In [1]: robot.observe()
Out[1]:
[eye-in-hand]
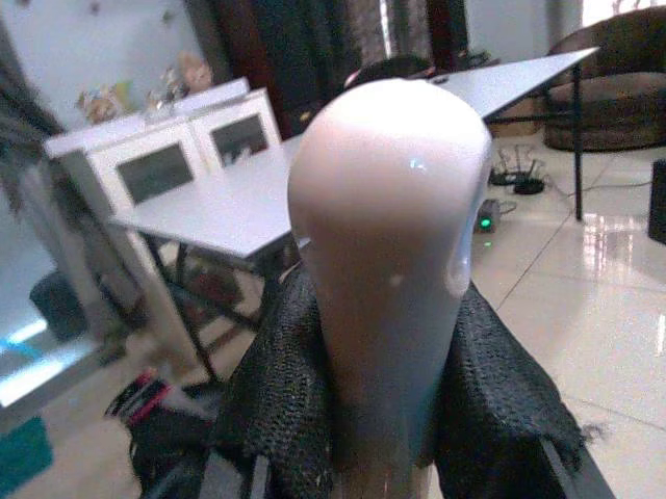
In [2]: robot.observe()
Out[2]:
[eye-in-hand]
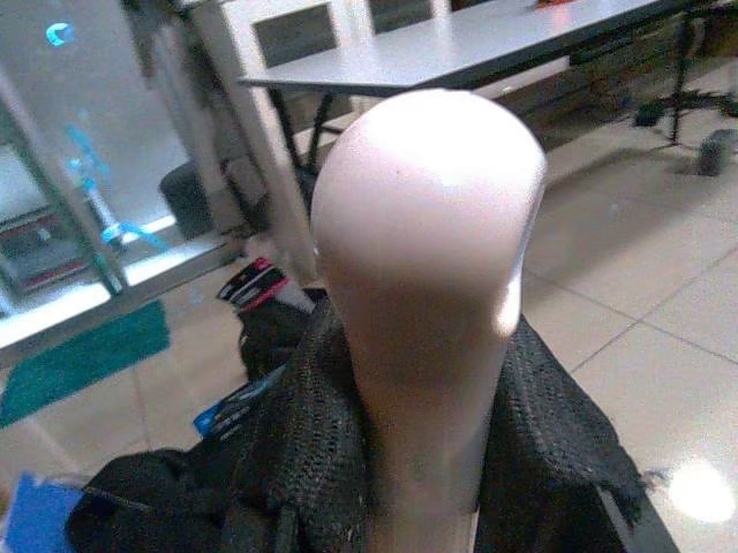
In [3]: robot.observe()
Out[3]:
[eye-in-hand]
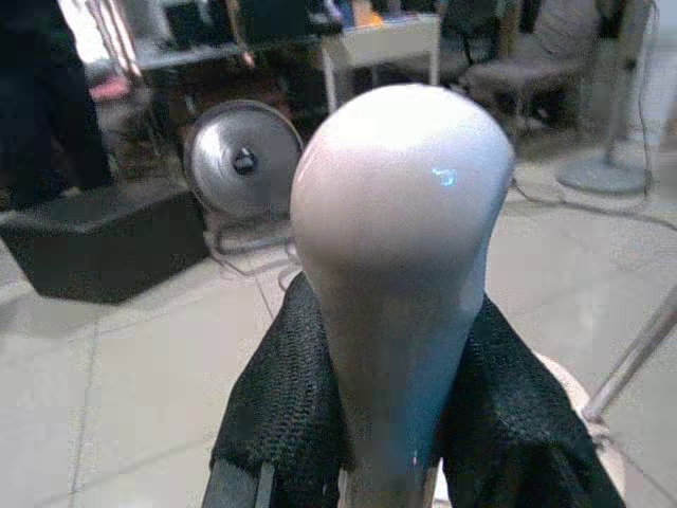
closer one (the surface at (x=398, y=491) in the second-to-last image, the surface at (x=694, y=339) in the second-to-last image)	surface at (x=398, y=491) in the second-to-last image
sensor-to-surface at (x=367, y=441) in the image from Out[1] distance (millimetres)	69
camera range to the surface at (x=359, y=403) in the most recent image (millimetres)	63
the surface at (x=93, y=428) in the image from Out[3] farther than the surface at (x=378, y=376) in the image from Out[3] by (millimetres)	876
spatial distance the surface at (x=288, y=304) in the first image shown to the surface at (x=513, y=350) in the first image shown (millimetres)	36
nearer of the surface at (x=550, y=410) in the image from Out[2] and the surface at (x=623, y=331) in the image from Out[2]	surface at (x=550, y=410) in the image from Out[2]
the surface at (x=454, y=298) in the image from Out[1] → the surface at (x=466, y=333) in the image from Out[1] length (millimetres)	12
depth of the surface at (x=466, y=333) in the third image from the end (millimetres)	66
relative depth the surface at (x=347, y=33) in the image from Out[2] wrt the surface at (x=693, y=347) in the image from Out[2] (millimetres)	328
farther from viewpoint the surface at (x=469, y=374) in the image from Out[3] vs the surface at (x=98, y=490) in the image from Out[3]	surface at (x=98, y=490) in the image from Out[3]
